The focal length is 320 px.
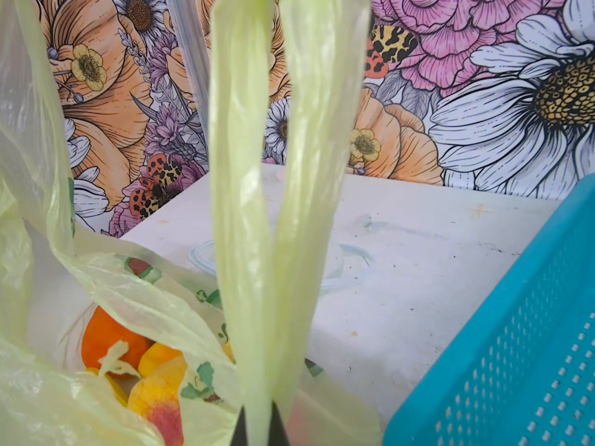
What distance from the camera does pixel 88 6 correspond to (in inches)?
19.35

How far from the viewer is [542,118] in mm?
468

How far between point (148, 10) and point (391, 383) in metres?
0.69

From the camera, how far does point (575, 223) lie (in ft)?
0.97

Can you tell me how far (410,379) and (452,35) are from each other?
1.373 ft

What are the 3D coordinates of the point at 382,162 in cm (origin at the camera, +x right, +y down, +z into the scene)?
(15.1, -10.1, 61.2)

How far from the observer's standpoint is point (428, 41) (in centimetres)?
48.4

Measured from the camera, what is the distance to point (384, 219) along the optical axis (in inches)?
19.50

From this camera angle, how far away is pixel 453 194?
52.6cm

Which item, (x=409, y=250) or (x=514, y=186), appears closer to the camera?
(x=409, y=250)

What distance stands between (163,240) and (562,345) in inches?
20.45

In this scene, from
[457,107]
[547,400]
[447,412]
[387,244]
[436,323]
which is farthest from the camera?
[457,107]

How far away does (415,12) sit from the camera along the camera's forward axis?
0.47 m

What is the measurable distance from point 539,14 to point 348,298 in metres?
0.38

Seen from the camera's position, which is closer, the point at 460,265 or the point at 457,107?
the point at 460,265

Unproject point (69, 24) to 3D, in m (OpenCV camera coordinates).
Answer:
(-0.360, -0.293, 0.473)

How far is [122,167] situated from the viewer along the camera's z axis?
585mm
